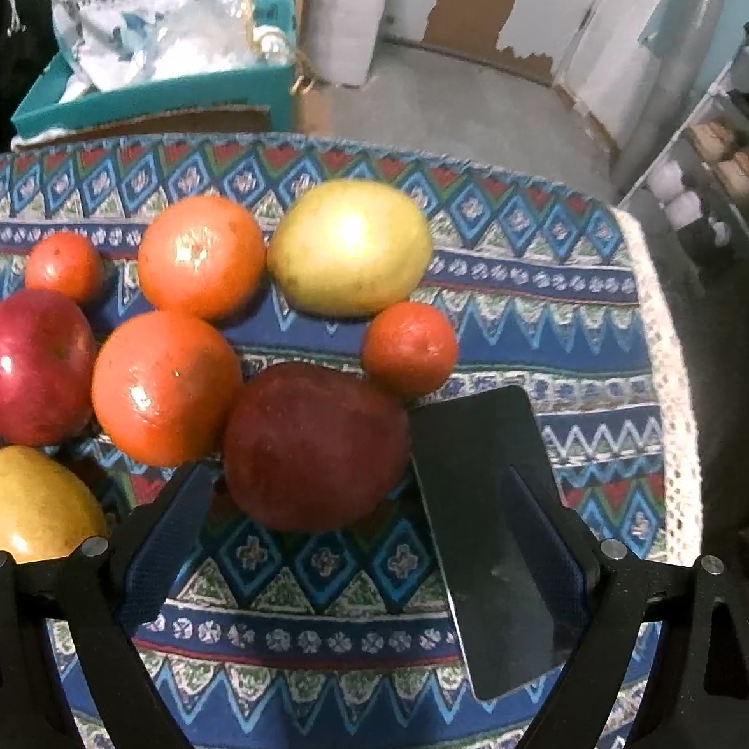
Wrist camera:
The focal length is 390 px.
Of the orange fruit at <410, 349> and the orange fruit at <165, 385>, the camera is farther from the orange fruit at <410, 349>.
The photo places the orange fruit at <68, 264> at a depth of 15.8 cm.
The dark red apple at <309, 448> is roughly 6.6 cm across.
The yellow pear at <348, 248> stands 6.2 cm high.
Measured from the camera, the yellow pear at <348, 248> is 16.3 cm away.
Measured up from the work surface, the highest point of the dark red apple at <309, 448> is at 5.7 cm.
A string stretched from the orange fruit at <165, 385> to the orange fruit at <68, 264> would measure 9.8 cm.
